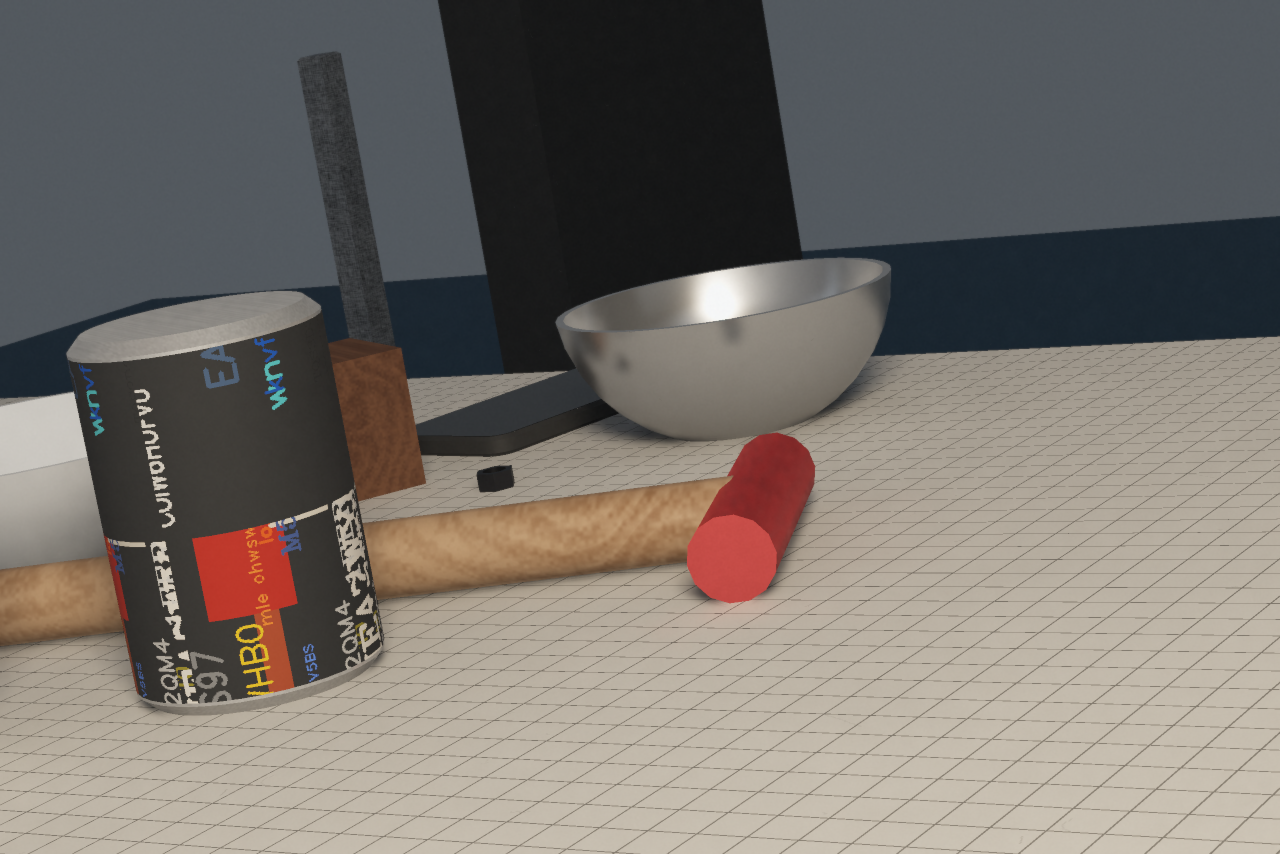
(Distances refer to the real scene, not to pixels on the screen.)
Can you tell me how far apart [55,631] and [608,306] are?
0.968 feet

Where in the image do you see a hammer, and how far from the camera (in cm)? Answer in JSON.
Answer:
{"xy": [510, 544], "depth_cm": 90.3}

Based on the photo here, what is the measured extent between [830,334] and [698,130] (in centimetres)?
256.7

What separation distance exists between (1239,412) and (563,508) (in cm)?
24.4

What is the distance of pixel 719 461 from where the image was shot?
1.050 meters

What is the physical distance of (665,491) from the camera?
899mm

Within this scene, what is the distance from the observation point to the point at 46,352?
664.5 centimetres

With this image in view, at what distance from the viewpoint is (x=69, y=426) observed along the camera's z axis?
3.706ft

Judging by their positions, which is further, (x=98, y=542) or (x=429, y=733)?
(x=98, y=542)

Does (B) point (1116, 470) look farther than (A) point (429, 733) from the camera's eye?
Yes

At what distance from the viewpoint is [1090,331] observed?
15.549 ft

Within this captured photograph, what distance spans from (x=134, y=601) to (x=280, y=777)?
0.318ft

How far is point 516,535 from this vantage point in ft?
2.962

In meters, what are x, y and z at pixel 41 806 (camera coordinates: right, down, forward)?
(-0.158, 0.100, 0.765)

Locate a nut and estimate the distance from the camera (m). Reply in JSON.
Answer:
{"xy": [495, 478], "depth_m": 1.062}

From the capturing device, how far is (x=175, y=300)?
23.608ft

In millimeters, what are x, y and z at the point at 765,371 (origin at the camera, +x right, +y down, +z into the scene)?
(46, -20, 1050)

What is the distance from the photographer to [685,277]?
1162 mm

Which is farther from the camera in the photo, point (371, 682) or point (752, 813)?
point (371, 682)
